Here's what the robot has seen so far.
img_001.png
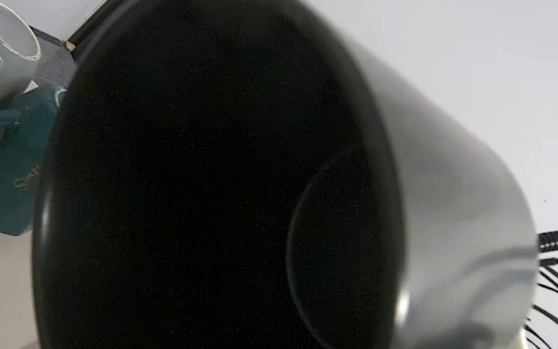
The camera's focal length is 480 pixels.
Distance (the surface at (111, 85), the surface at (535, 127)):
58.5 centimetres
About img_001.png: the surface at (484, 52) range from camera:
60.3 centimetres
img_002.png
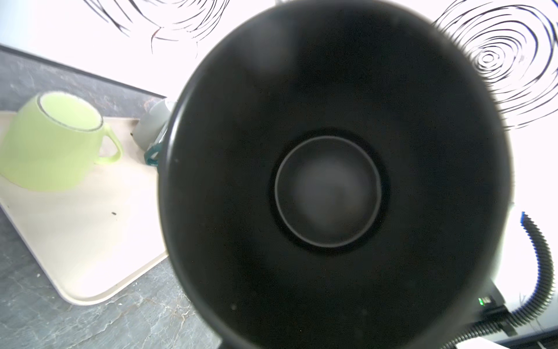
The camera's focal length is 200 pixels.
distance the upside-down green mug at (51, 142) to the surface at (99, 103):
22.6 centimetres
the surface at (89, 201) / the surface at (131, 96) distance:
29.6 centimetres
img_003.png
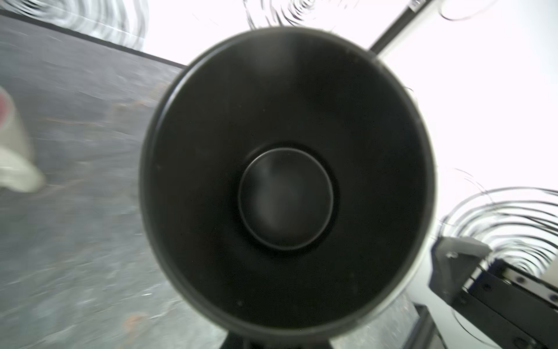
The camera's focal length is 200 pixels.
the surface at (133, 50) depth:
41.0 centimetres
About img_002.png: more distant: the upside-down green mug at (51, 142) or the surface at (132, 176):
The surface at (132, 176)
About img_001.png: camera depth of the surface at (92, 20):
72.8 centimetres
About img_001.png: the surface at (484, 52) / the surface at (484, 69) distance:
1.8 centimetres
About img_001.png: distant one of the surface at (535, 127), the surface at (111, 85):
The surface at (535, 127)
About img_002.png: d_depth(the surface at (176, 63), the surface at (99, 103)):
15.3 centimetres
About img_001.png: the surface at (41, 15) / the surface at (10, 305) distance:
44.3 centimetres
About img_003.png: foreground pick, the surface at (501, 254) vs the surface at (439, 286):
The surface at (439, 286)
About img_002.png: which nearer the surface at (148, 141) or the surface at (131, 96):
The surface at (148, 141)
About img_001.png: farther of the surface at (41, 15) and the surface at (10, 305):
The surface at (41, 15)
